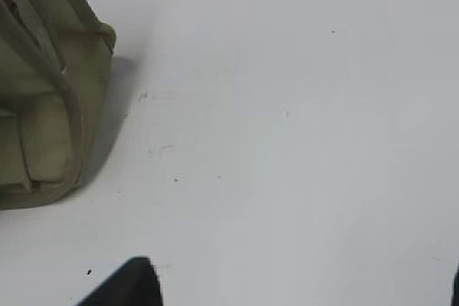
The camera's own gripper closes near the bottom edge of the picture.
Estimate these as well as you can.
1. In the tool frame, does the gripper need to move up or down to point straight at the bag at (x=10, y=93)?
down
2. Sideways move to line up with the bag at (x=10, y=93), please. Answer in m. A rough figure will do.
left: 0.19
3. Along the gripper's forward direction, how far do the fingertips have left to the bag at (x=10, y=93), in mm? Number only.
282
